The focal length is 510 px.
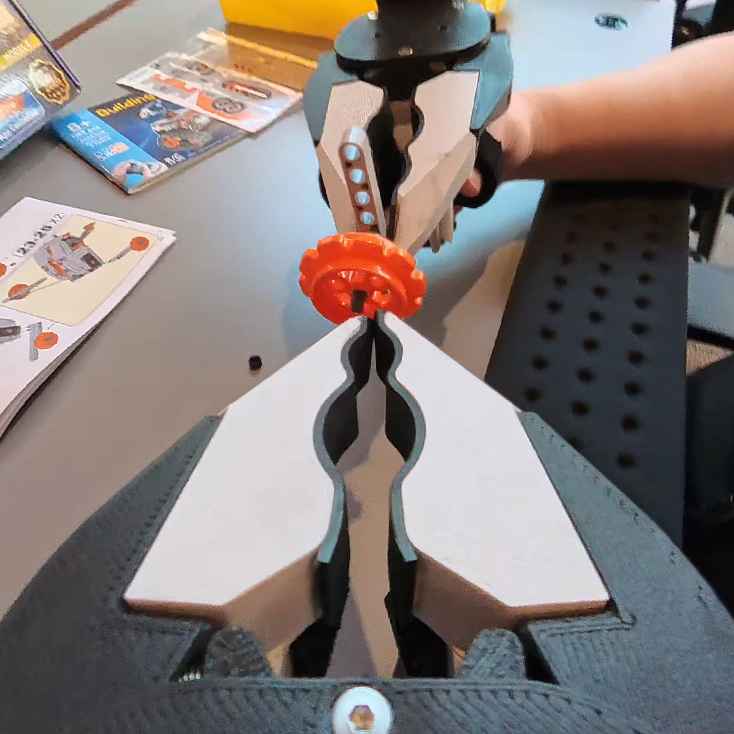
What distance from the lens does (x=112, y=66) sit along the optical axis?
50.1 cm

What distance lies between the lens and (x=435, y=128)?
198mm

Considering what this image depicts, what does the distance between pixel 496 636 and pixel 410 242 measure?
141 mm

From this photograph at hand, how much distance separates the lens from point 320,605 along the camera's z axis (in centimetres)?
7.4

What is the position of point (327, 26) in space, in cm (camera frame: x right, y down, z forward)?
(-3.9, -34.6, 51.9)

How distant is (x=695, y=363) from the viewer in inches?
17.50

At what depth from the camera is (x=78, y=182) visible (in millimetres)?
396

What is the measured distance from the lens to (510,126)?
27.8cm

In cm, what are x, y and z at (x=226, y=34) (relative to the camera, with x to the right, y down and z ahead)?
(-14.6, -34.9, 53.9)

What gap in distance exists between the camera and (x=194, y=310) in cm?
32.0

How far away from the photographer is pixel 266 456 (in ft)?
0.286

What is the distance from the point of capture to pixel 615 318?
286mm

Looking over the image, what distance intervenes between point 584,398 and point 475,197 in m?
0.113

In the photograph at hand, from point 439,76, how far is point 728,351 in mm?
379

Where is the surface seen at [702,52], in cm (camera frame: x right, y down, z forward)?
(21.3, -19.9, 31.7)

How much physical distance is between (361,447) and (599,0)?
0.626 meters
